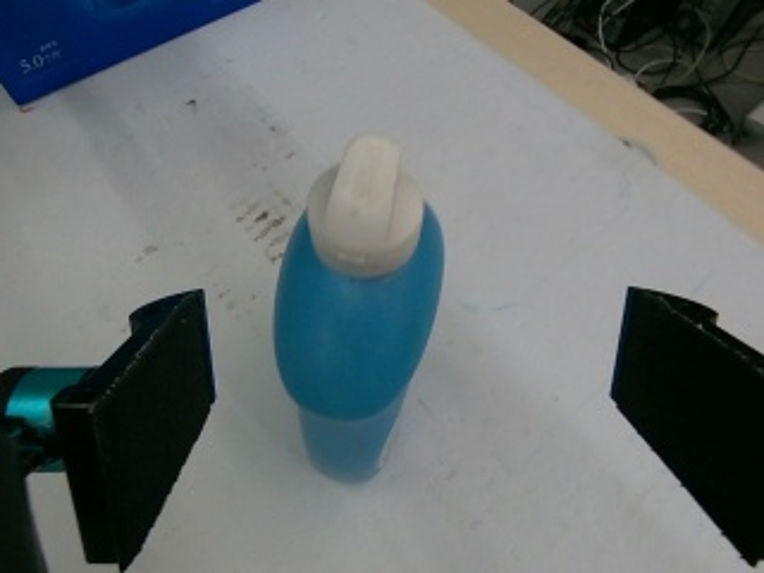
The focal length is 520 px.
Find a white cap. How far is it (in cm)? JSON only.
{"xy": [366, 206], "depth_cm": 13.5}
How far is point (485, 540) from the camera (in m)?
0.27
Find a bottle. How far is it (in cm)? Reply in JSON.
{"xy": [359, 282], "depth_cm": 14.9}
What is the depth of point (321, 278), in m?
0.15
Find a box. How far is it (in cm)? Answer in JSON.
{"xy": [65, 39], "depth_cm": 41.2}
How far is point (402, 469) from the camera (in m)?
0.29
